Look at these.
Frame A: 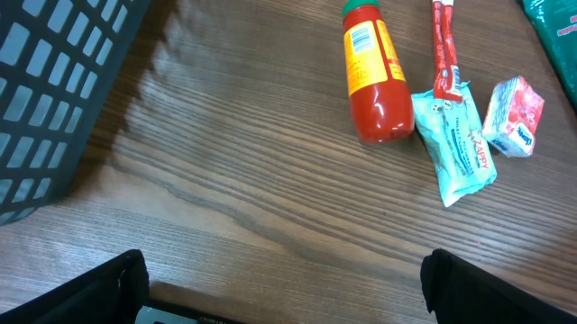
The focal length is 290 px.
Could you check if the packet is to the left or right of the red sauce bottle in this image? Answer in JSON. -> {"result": "right"}
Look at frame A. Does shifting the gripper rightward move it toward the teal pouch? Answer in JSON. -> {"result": true}
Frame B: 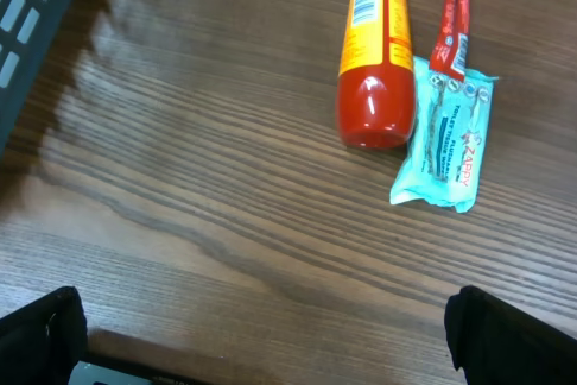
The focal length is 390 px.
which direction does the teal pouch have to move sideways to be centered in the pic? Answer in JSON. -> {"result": "left"}
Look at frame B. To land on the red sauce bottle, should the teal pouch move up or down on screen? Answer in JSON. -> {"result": "up"}
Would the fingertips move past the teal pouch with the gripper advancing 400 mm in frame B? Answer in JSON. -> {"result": true}
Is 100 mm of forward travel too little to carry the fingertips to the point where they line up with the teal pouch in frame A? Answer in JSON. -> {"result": true}
